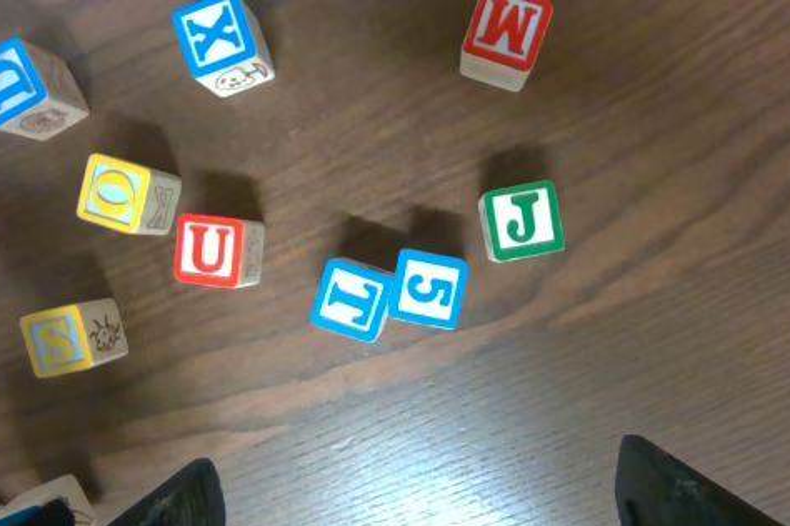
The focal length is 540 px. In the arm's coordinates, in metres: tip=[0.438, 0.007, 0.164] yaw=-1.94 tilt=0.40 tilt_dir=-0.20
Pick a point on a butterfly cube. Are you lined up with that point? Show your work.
Butterfly cube: pixel (72, 333)
Going straight down, the gripper lands at: (428, 354)
Gap right in the image ≈ -0.163 m
Gap up in the image ≈ 0.011 m
Image right, in the arm's axes = (cos(yaw), sin(yaw)) = (cos(-1.94), sin(-1.94)) = (-0.361, -0.933)
Image up, in the arm's axes = (-sin(yaw), cos(yaw)) = (0.933, -0.361)
Move = gap right * image right + gap up * image up = -0.163 * (-0.361, -0.933) + 0.011 * (0.933, -0.361) = (0.069, 0.148) m
New position = tip + move = (0.438, 0.007) + (0.069, 0.148) = (0.507, 0.155) m
Length of the move = sqrt(0.069^2 + 0.148^2) = 0.163 m
Lined up (within 0.02 m)? 0.163 >= 0.02, so no
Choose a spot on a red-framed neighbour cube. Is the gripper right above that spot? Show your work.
Red-framed neighbour cube: pixel (217, 242)
Going straight down, the gripper lands at: (428, 354)
Gap right in the image ≈ -0.092 m
Gap up in the image ≈ 0.053 m
Image right, in the arm's axes = (cos(yaw), sin(yaw)) = (cos(-1.94), sin(-1.94)) = (-0.361, -0.933)
Image up, in the arm's axes = (-sin(yaw), cos(yaw)) = (0.933, -0.361)
Move = gap right * image right + gap up * image up = -0.092 * (-0.361, -0.933) + 0.053 * (0.933, -0.361) = (0.083, 0.067) m
New position = tip + move = (0.438, 0.007) + (0.083, 0.067) = (0.521, 0.074) m
Length of the move = sqrt(0.083^2 + 0.067^2) = 0.107 m
Lined up (within 0.02 m)? 0.107 >= 0.02, so no
